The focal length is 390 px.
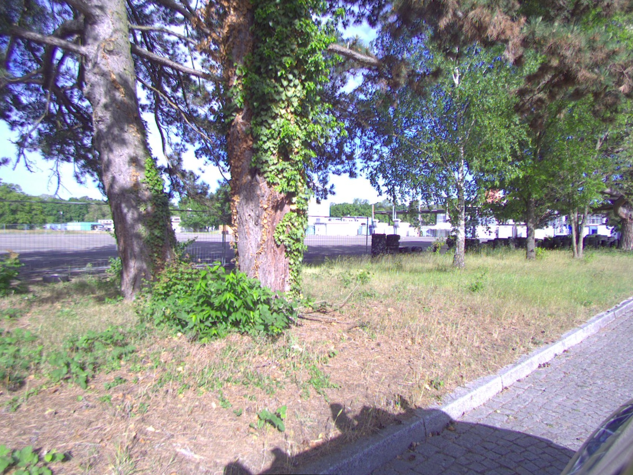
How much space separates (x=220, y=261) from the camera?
4.19 metres

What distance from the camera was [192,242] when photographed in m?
10.6

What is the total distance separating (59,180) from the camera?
10.9m

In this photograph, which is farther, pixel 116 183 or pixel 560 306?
pixel 560 306

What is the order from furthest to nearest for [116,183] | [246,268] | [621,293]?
[621,293] > [116,183] > [246,268]

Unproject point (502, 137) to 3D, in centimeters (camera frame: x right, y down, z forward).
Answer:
(529, -276, 1149)

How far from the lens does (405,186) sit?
13770mm

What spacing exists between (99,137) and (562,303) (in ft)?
26.8

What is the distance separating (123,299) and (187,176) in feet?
22.3

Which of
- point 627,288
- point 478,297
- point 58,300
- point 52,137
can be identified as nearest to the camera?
point 58,300

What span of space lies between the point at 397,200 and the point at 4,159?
480 inches

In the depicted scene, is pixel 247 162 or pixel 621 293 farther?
pixel 621 293

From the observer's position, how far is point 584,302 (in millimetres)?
7251

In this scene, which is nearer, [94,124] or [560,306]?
[94,124]

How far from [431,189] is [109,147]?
1061 cm

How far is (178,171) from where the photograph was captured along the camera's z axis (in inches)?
440

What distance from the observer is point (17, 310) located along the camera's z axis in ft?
17.9

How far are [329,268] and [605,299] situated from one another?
19.9ft

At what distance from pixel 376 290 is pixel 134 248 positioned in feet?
13.8

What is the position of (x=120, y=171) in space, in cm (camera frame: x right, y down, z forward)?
(-286, -92, 556)

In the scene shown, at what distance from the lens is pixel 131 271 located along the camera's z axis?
18.4 feet

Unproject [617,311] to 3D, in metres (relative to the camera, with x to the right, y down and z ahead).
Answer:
(5.71, 1.35, 7.82)

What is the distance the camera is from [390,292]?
24.3ft
